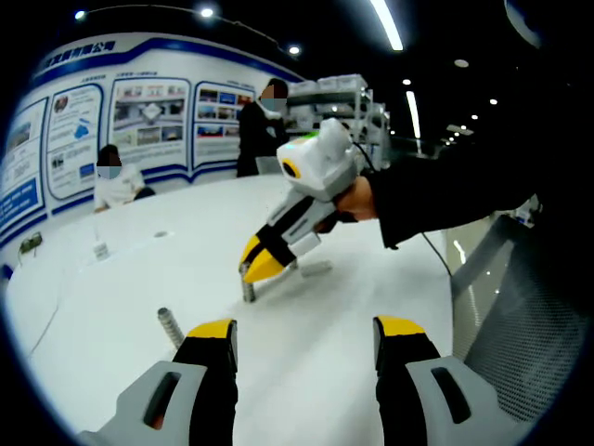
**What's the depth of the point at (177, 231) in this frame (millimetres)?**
Somewhere near 419 mm.

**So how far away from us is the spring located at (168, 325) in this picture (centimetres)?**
Estimated at 13.2 cm.

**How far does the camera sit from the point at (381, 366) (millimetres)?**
67 mm or so.

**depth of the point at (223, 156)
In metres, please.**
About 2.260 m from the camera.

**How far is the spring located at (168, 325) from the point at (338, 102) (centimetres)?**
I get 315.5 cm.

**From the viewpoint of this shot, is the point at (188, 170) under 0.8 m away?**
No.

